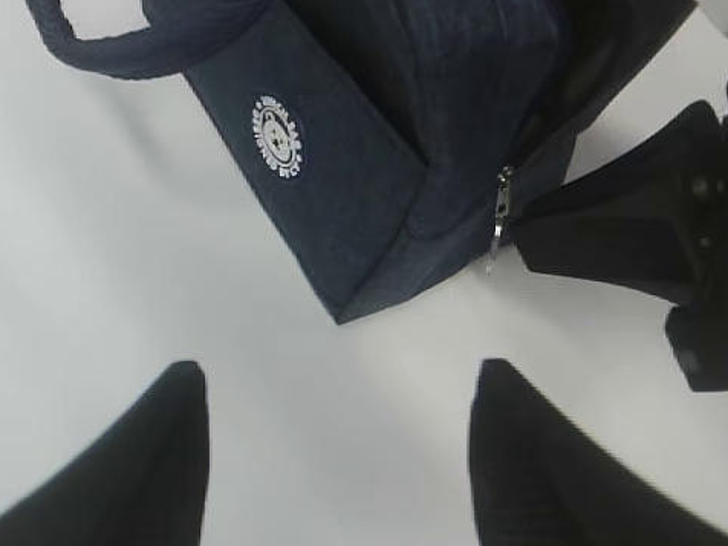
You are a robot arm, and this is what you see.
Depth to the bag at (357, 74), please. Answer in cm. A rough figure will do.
21 cm
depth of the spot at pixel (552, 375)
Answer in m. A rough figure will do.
0.34 m
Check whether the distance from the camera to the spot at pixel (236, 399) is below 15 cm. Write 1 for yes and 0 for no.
0
